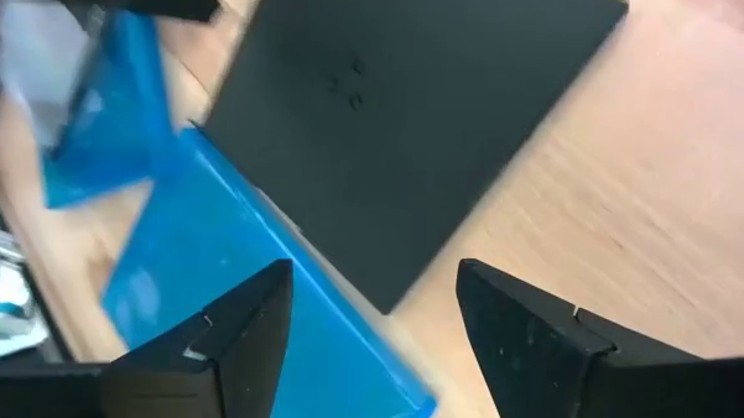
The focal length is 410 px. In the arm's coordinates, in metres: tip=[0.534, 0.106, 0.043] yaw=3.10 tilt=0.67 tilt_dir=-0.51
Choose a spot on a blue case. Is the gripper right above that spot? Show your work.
Blue case: pixel (212, 233)
Spot straight below the gripper: (446, 258)
Error right in the image: about -0.123 m
Error up in the image: about 0.002 m
Image right, in the arm's axes = (cos(yaw), sin(yaw)) = (cos(3.10), sin(3.10)) = (-0.999, 0.042)
Image up, in the arm's axes = (-sin(yaw), cos(yaw)) = (-0.042, -0.999)
Move = error right * image right + error up * image up = -0.123 * (-0.999, 0.042) + 0.002 * (-0.042, -0.999) = (0.123, -0.007) m
Target = tip + move = (0.534, 0.106) + (0.123, -0.007) = (0.657, 0.099) m
Length of the move = sqrt(0.123^2 + (-0.007)^2) = 0.123 m
Lined up (within 0.02 m)? 0.123 >= 0.02, so no
